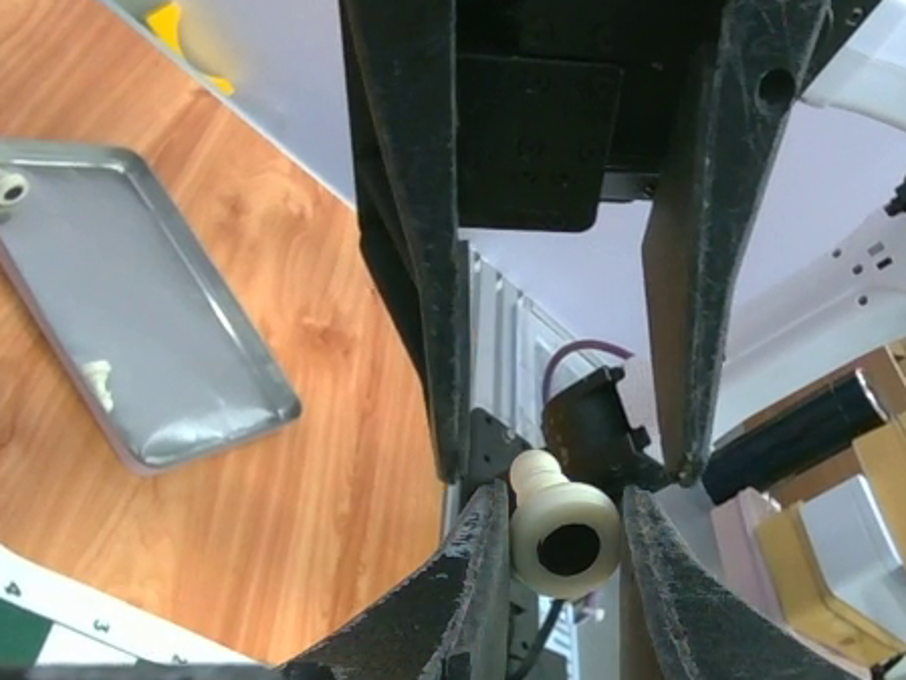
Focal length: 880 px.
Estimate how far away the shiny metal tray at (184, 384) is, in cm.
47.6
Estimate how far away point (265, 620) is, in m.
0.43
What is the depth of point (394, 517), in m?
0.55
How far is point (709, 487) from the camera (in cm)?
95.7
